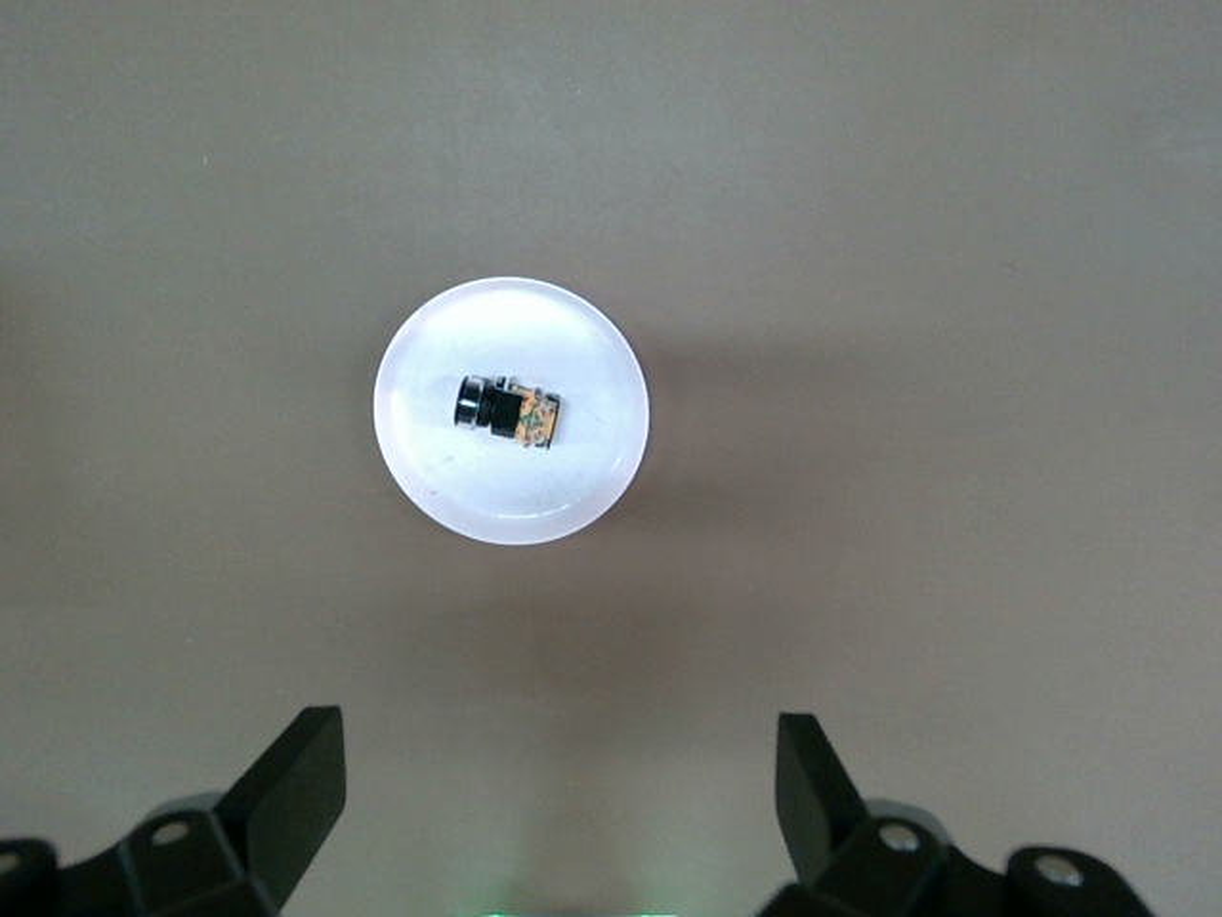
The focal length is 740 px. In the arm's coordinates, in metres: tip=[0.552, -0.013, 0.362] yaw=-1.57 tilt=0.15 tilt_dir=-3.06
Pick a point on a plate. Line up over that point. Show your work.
Plate: pixel (489, 488)
Where the gripper would land: (588, 409)
Offset right in the picture ≈ -0.072 m
Offset up in the picture ≈ -0.056 m
Picture right, in the arm's axes = (cos(yaw), sin(yaw)) = (cos(-1.57), sin(-1.57)) = (0.001, -1.000)
Picture up, in the arm's axes = (-sin(yaw), cos(yaw)) = (1.000, 0.001)
Move = offset right · picture right + offset up · picture up = -0.072 · (0.001, -1.000) + (-0.056) · (1.000, 0.001) = (-0.056, 0.072) m
Goal = tip + move = (0.552, -0.013) + (-0.056, 0.072) = (0.496, 0.059) m
Distance to move = √((-0.056)² + 0.072²) = 0.091 m
Lined up already (within 0.02 m)? 0.091 ≥ 0.02, so no
